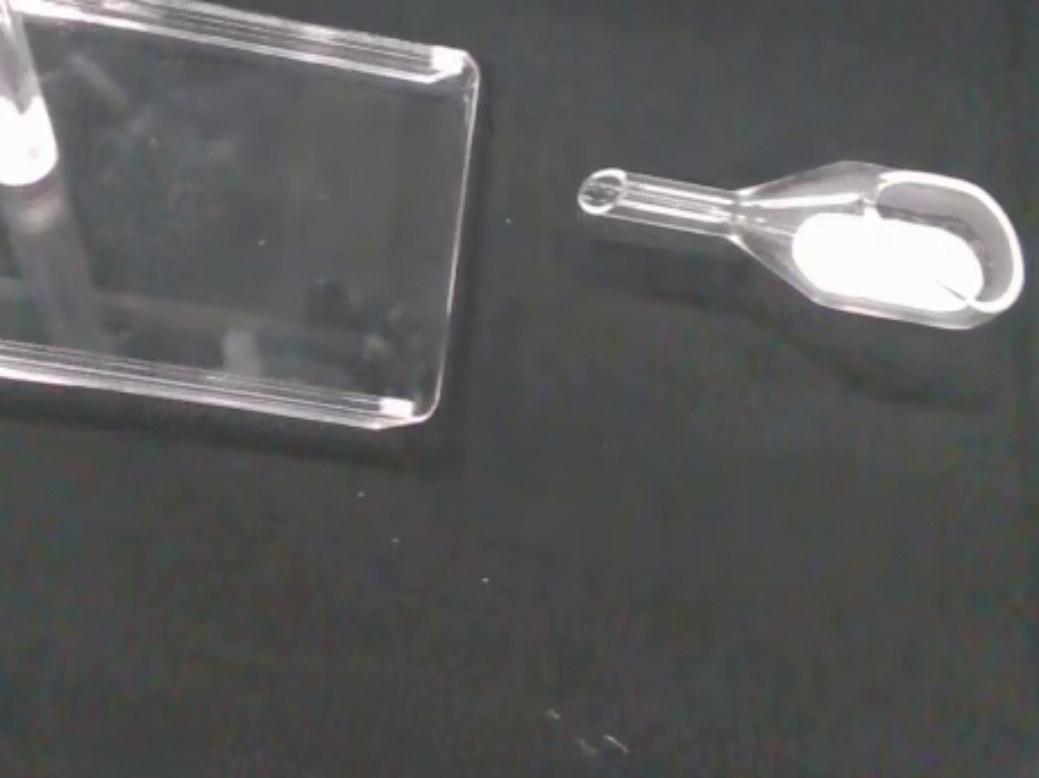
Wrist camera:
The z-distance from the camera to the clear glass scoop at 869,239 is 33.4 cm.
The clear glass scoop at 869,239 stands 2.5 cm high.
